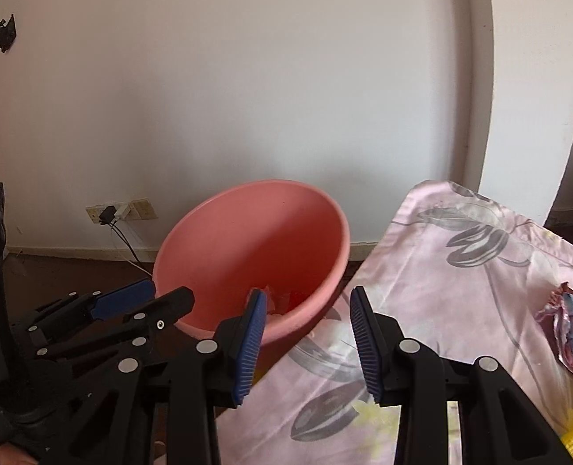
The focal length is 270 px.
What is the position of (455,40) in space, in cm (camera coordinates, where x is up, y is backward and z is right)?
(40.8, -38.3, 34.8)

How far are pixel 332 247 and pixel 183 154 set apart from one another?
0.595 m

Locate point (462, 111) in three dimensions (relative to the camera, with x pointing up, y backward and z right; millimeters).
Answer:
(285, -490, 407)

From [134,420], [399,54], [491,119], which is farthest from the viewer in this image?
[399,54]

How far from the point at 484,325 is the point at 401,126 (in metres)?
0.510

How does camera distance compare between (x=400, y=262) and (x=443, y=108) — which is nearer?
(x=400, y=262)

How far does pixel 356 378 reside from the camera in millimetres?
189

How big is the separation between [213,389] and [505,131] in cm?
62.5

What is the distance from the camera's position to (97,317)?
0.149 metres

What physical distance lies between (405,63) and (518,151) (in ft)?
1.044

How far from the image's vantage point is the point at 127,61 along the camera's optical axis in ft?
1.743

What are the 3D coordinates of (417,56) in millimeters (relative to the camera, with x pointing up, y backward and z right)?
(374, -438, 270)

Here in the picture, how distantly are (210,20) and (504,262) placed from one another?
690mm

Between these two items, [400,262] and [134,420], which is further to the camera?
[400,262]

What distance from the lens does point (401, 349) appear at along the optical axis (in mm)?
73

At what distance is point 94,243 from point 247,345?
146.4cm

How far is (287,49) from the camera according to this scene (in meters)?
0.488

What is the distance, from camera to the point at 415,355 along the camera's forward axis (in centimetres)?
7.0

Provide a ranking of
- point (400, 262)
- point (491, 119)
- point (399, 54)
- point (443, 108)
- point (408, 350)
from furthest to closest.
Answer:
1. point (443, 108)
2. point (399, 54)
3. point (491, 119)
4. point (400, 262)
5. point (408, 350)

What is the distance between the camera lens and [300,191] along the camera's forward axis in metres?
0.342

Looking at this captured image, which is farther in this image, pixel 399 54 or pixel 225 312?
pixel 399 54

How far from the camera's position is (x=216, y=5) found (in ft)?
1.396

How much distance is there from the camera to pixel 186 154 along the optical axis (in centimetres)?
72.2
